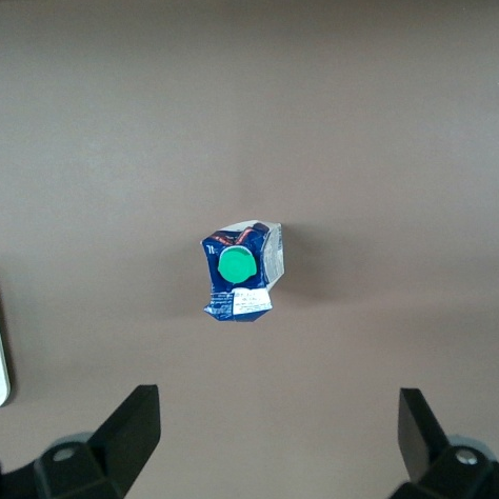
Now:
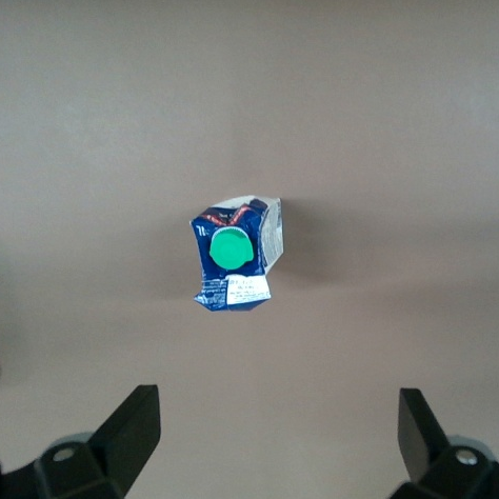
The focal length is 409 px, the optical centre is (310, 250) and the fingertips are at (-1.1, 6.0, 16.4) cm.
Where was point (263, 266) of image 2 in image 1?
[265, 281]
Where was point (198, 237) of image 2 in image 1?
[208, 254]
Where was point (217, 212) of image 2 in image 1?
[224, 234]
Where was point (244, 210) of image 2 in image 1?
[248, 231]
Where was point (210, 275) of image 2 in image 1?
[218, 288]
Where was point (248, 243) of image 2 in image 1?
[252, 260]
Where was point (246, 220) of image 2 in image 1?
[250, 240]
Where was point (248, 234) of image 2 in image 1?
[252, 251]
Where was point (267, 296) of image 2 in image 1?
[269, 307]
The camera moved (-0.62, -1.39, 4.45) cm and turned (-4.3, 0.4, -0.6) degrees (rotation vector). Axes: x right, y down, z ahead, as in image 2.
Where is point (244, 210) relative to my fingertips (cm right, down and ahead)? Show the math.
Match in image 1: (248, 231)
Lens distortion: small, but the point shifts too little to triangulate reliably
Estimated depth: about 34.9 cm
Right of the camera = (x - centre x) * depth / focal length = (244 - 310) * 34.9 / 409 = -5.6 cm
Down from the camera = (y - centre y) * depth / focal length = (210 - 250) * 34.9 / 409 = -3.4 cm
From the fingertips = (right, down, depth) - fingertips = (-5.6, -3.4, 34.9) - (-1.1, 6.0, 16.4) = (-4.5, -9.4, 18.5) cm
Would the fingertips close on that exact spot? no
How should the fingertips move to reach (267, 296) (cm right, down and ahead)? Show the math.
Match in image 1: (269, 307)
Lens distortion: small
With the camera's turn undone = (269, 307) rotated by (4.3, -0.4, 0.6) degrees = (266, 276)
Parallax in y = 276 - 296 = -20 px
Pixels from centre = 276 - 250 = 26 px
Depth = (focal length * move down - pixels from centre * move ahead) / parallax = (409 * (-1.39) - 26 * 4.45) / (-20) = (-568.51 - 115.7) / (-20) = -684.21 / (-20) = 34.2 cm
Right of the camera = (x - centre x) * depth / focal length = (267 - 310) * 34.2 / 409 = -3.6 cm
Down from the camera = (y - centre y) * depth / focal length = (296 - 250) * 34.2 / 409 = 3.8 cm
From the fingertips = (right, down, depth) - fingertips = (-3.6, 3.8, 34.2) - (-1.1, 6.0, 16.4) = (-2.5, -2.2, 17.8) cm
Would the fingertips close on that exact spot? no
